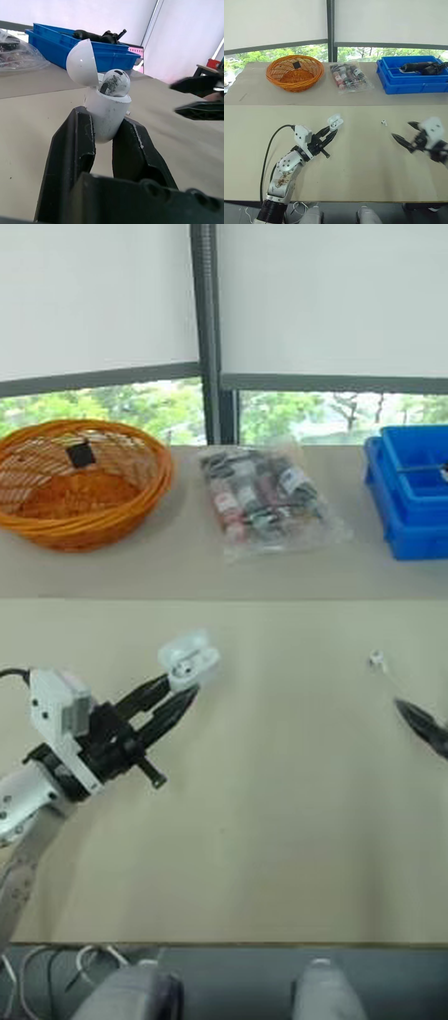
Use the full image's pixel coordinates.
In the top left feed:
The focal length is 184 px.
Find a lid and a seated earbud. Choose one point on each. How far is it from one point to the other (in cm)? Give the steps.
Lid: pixel (81, 61), depth ≈ 7.7 cm
Seated earbud: pixel (116, 83), depth ≈ 8.3 cm
Difference in the image plane ≈ 1.7 cm
Depth difference = 8.3 − 7.7 = 0.6 cm
Total distance = √(difference in the image plane² + depth difference²) = √(1.7² + 0.6²) = 1.8 cm
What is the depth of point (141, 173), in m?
0.065
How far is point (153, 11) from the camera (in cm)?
125.5
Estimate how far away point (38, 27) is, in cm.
49.2
